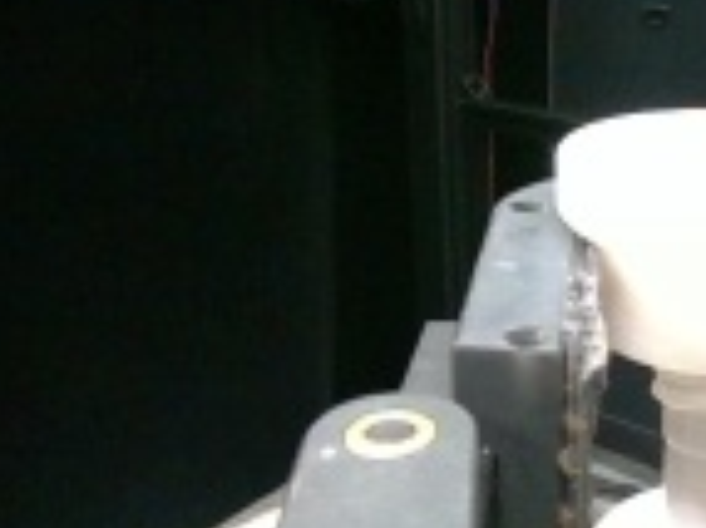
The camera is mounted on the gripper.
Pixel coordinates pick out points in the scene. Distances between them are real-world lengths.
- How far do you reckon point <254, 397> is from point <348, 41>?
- 1.9 feet
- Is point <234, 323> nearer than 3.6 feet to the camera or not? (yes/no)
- No
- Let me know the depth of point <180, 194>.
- 5.2 feet
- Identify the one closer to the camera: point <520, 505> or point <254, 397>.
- Point <520, 505>
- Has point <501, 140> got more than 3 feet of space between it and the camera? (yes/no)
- Yes
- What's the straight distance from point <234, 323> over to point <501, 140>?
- 1.6 feet
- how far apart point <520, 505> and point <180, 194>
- 5.0 feet
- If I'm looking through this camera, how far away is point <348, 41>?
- 5.6 feet
